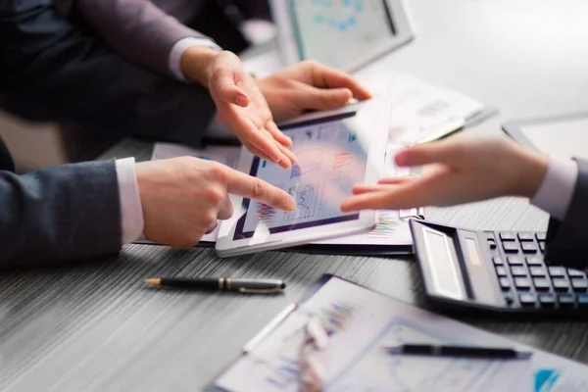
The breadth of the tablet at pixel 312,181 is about 13.8 cm.
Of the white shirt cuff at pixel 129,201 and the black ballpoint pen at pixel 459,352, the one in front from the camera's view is the black ballpoint pen.
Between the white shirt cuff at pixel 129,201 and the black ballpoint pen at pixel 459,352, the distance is 36.1 cm.
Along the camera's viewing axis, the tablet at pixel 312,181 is 99.7 cm out.
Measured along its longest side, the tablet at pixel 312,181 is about 23.0 cm.
